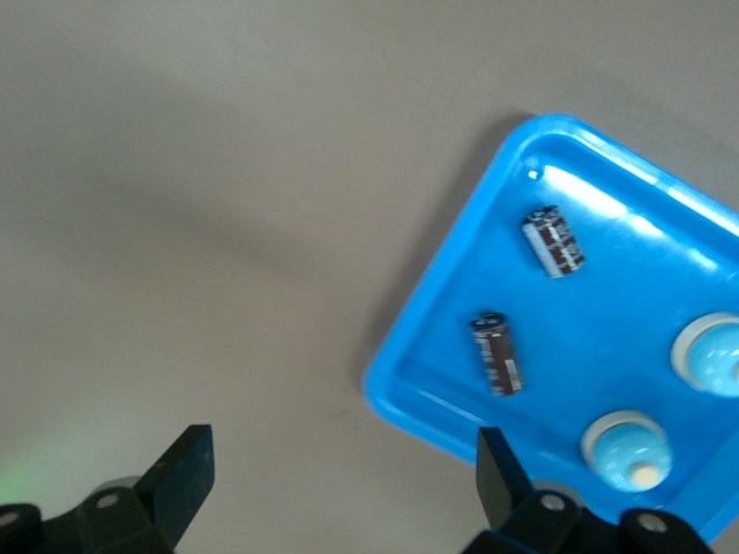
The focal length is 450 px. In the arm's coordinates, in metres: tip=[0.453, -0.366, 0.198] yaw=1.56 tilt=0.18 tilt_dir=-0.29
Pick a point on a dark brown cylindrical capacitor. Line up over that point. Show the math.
Dark brown cylindrical capacitor: at (545, 227)
Going straight down, the gripper lands at: (372, 292)
Gap right in the picture ≈ 0.123 m
Gap up in the picture ≈ 0.056 m
Picture right, in the arm's axes = (cos(yaw), sin(yaw)) = (cos(1.56), sin(1.56)) = (0.011, 1.000)
Picture up, in the arm's axes = (-sin(yaw), cos(yaw)) = (-1.000, 0.011)
Move = gap right * picture right + gap up * picture up = 0.123 * (0.011, 1.000) + 0.056 * (-1.000, 0.011) = (-0.055, 0.124) m
New position = tip + move = (0.453, -0.366) + (-0.055, 0.124) = (0.398, -0.242) m
Distance to move = sqrt((-0.055)^2 + 0.124^2) = 0.136 m
Lined up before moving (within 0.02 m)? 0.136 >= 0.02, so no
